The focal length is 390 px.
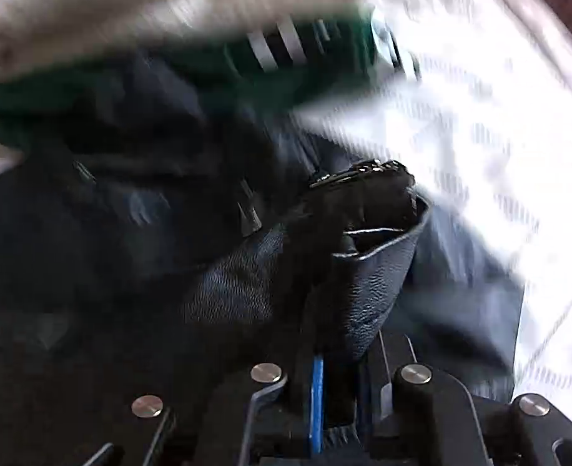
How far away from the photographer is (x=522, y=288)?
0.228 meters

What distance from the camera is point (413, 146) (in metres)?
0.286

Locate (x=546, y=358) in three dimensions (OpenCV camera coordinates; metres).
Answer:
(0.172, 0.090, 0.208)

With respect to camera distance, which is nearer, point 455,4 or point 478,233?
point 478,233

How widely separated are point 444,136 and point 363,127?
6.9 centimetres

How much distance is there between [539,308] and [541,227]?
6.8 centimetres

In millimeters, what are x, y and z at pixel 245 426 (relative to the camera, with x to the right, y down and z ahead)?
(-8, 36, 65)

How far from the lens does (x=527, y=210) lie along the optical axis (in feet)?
0.844

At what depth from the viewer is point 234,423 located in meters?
0.066

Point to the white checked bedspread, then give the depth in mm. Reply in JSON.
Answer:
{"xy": [521, 161], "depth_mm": 278}

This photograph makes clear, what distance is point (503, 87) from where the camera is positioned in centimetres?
31.8

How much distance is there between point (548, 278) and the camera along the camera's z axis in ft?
0.762

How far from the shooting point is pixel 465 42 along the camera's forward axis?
13.79 inches

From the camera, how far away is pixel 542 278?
0.233m

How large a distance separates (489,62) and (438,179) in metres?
0.181

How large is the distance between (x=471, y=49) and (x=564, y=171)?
0.557 ft

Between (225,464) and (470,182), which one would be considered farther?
(470,182)

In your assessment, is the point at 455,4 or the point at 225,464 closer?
the point at 225,464

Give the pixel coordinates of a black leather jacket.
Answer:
(70,274)
